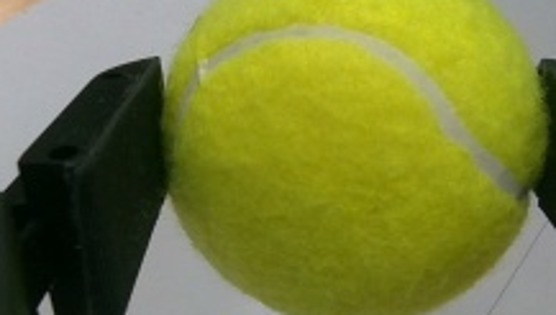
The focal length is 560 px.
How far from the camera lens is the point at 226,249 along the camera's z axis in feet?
0.325

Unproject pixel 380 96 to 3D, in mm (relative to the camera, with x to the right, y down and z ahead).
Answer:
(16, -9, 83)

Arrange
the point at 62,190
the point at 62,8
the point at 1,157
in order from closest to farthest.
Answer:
the point at 62,190, the point at 1,157, the point at 62,8

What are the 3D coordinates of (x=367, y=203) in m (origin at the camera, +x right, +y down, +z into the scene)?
(0.014, 0.007, 0.087)

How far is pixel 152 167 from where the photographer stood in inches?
3.97

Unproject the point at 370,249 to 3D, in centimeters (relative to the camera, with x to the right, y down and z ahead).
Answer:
(1.5, 1.5, 8.9)

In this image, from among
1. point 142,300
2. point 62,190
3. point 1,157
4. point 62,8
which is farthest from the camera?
point 62,8

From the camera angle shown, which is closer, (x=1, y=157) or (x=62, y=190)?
(x=62, y=190)

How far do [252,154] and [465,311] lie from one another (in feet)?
0.606

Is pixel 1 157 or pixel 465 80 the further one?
pixel 1 157

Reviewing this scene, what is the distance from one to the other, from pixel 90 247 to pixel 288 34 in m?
0.043

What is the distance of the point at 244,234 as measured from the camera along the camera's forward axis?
0.312ft

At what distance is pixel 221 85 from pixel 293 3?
17mm

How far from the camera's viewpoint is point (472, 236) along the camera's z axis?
9.1cm

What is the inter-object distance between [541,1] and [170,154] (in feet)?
1.108

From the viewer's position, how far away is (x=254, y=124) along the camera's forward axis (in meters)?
0.089

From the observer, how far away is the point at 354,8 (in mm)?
86

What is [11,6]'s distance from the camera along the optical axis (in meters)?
0.370

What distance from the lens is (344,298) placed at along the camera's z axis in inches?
3.71

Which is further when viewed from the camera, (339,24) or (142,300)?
(142,300)

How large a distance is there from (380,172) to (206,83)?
0.105 ft

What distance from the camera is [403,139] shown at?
84mm
